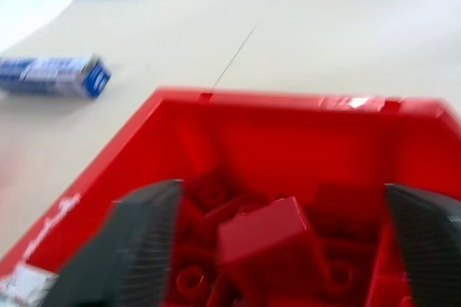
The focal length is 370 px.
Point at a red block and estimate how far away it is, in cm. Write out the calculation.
Pixel: (264, 230)
Endpoints: (220, 272), (316, 237)
Size in the image = sqrt((316 - 220)**2 + (272 - 237)**2) = 102 px
Physical size ~ 4.3 cm
Distance = focal length * physical size / size in the image = 370 * 4.3 / 102 = 15.6 cm
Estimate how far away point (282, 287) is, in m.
0.16
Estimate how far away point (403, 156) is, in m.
0.16
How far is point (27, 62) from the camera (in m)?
0.44
